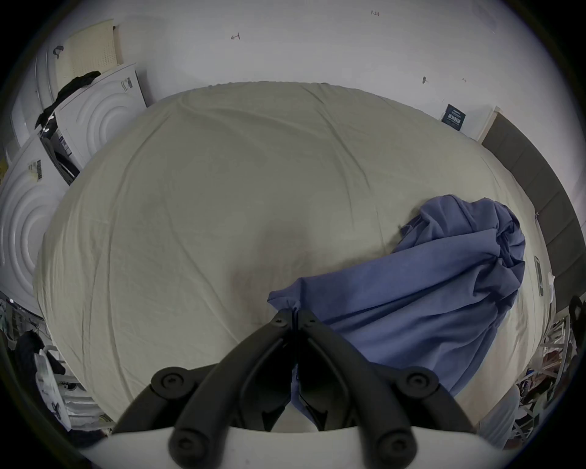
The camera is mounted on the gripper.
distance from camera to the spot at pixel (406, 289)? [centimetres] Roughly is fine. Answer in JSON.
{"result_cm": 15}
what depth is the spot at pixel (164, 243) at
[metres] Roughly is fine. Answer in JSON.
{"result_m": 0.16}
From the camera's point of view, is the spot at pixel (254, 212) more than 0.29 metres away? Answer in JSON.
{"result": false}
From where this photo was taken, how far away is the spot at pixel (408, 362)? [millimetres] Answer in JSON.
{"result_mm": 117}
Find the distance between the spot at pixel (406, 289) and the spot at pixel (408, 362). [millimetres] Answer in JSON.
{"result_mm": 79}
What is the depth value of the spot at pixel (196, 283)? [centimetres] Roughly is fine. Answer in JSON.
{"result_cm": 15}
